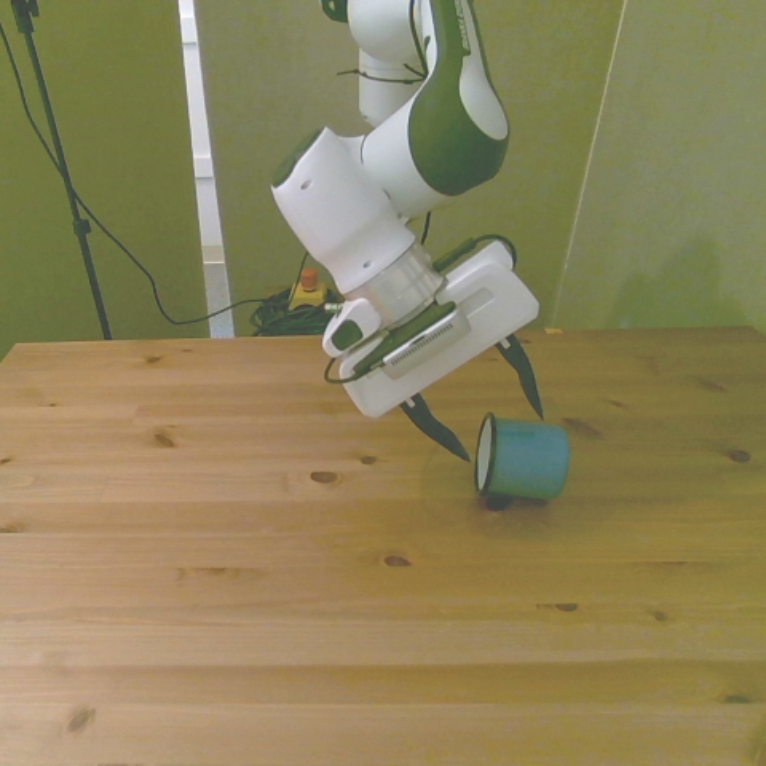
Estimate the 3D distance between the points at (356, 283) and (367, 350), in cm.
7.0
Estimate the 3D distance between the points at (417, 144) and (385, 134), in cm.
4.5
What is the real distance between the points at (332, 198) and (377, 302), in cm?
10.0
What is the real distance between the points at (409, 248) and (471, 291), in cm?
7.1
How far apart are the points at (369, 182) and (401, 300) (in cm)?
10.8
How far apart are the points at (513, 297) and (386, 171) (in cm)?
16.3
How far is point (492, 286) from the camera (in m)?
0.57
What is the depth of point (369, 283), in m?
0.56
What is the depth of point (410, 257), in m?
0.56
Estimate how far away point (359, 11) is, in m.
0.67
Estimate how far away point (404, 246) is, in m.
0.56
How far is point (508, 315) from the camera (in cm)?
57.8
